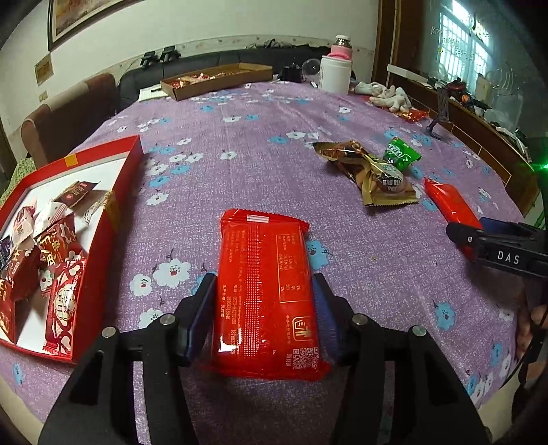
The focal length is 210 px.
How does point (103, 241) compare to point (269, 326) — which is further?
point (103, 241)

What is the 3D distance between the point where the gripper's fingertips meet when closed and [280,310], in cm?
3.6

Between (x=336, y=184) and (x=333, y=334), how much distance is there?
15.4 centimetres

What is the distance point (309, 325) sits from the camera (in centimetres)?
9.1

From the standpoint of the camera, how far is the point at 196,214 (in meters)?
0.165

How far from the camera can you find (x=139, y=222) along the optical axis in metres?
0.159

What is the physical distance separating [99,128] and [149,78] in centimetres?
124.9

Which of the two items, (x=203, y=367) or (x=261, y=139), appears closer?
(x=203, y=367)

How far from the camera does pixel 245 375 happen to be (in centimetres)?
7.9

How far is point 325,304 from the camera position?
0.089 m

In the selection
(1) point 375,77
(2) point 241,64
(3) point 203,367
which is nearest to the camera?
(3) point 203,367

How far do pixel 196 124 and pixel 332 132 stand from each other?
0.692ft

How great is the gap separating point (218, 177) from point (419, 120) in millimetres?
523

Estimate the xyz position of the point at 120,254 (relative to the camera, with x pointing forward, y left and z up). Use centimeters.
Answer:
(13.5, 11.1, -2.4)

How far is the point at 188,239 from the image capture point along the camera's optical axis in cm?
14.8

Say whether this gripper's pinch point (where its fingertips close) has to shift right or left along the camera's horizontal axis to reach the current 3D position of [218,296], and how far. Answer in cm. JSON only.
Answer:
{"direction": "left", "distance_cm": 2.3}

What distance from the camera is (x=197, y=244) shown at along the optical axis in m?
0.144

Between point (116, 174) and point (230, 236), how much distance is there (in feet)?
0.610

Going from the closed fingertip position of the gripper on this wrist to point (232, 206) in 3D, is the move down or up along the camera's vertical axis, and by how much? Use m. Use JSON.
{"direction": "up", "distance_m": 0.049}

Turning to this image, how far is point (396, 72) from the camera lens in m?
0.917

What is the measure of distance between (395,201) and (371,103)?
1.423 feet

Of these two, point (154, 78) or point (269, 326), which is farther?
point (154, 78)

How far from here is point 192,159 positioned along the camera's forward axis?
0.225 m

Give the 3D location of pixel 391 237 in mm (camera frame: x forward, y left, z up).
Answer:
(150, -105, -11)

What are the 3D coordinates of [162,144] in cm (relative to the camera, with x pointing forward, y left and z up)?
(25.6, 14.1, 11.0)

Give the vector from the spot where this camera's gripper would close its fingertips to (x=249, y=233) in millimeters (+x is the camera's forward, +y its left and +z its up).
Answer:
(0, 8, 29)

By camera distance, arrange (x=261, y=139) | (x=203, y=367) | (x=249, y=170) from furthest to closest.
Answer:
(x=261, y=139)
(x=249, y=170)
(x=203, y=367)
